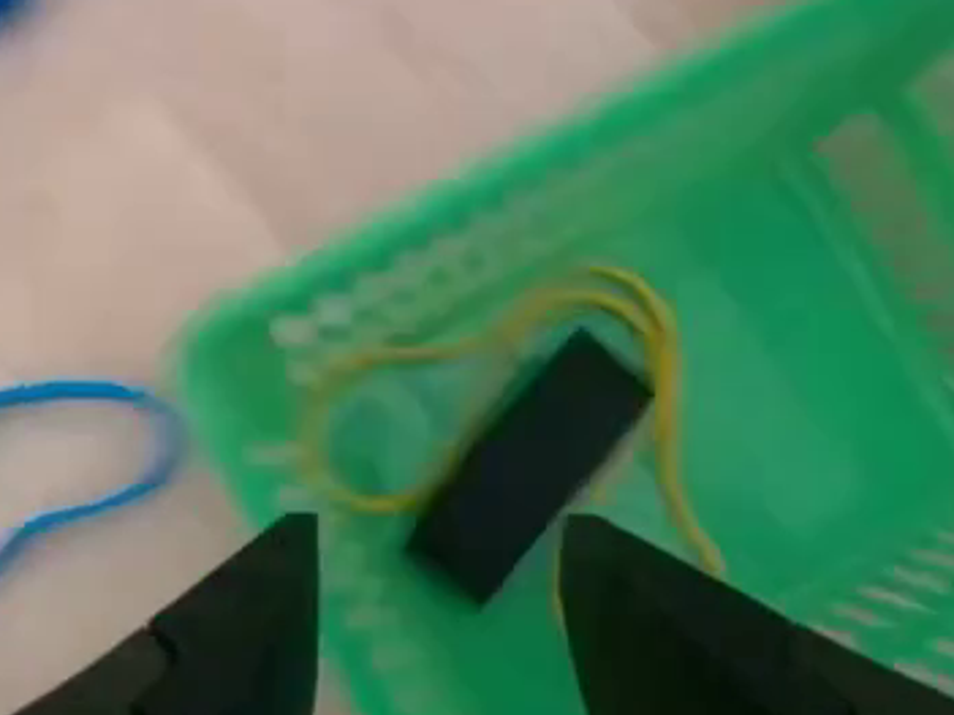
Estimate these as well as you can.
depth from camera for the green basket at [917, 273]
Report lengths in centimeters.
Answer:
~18.3 centimeters
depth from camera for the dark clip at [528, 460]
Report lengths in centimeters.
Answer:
~17.4 centimeters
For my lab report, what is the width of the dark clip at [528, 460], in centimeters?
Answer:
~2.2 centimeters
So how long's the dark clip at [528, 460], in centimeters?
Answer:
~5.7 centimeters
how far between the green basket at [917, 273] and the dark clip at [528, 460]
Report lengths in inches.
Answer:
~3.6 inches
